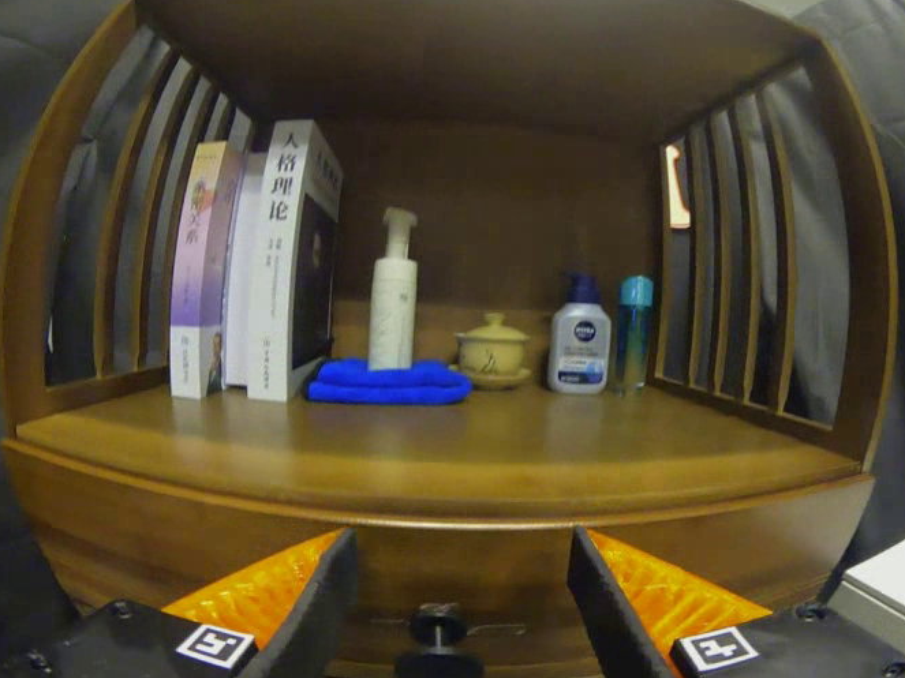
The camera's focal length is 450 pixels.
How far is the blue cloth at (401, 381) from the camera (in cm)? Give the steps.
True size ≈ 12.7 cm
Edge pixels: (314, 380), (470, 383)
Apparent size = √((470 − 314)² + (383 − 380)²) = 156 px
Distance = focal length × true size ÷ apparent size = 450 × 12.7 ÷ 156 = 36.6 cm
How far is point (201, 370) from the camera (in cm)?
30.2
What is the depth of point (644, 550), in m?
0.181
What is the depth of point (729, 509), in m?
0.182
